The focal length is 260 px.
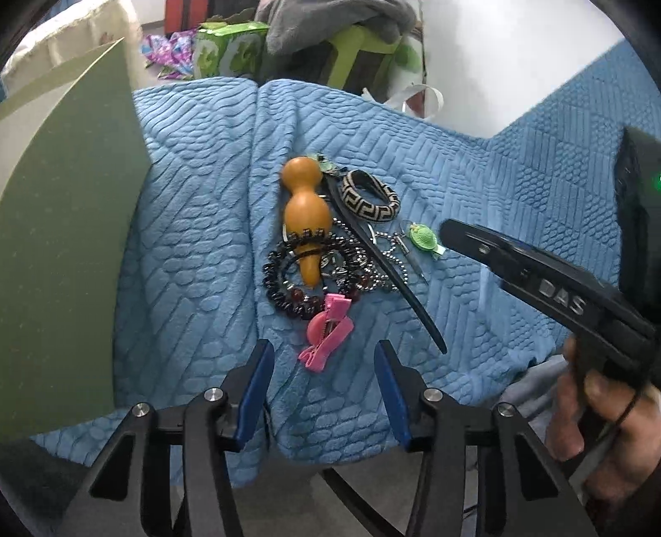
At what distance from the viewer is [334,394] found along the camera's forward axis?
0.141m

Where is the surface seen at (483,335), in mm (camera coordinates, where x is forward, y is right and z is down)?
(203, 142, 61)

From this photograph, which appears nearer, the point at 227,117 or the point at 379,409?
the point at 379,409

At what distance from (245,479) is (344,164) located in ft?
0.801

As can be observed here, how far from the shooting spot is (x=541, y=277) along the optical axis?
7.4cm

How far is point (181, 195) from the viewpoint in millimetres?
152

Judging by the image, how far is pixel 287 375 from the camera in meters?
0.134

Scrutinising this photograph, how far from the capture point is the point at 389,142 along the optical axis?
0.823 ft

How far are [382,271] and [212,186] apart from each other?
0.135 metres

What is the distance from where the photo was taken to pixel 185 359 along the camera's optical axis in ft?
0.395

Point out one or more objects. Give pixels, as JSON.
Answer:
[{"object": "beaded bracelet", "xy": [288, 291]}]

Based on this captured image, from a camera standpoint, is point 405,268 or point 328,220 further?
point 405,268

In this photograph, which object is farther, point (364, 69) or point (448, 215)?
point (364, 69)

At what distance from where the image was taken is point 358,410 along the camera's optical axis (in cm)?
14.2

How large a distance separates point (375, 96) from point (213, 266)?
729mm

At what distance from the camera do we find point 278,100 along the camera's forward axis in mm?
209

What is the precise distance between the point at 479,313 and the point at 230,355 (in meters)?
0.213

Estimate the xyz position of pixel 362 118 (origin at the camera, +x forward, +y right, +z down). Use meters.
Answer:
(0.250, 0.036, -0.167)
